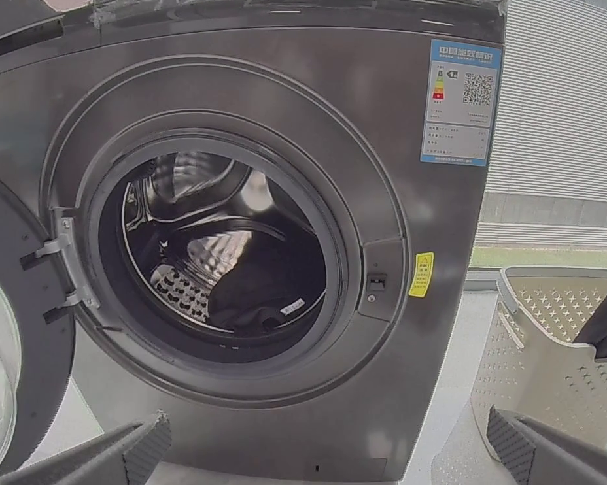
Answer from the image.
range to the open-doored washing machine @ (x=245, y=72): 0.281 m
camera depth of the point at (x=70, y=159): 0.337 m
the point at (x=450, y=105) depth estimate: 0.272 m
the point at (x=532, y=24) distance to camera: 0.817 m
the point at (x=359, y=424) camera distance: 0.466 m
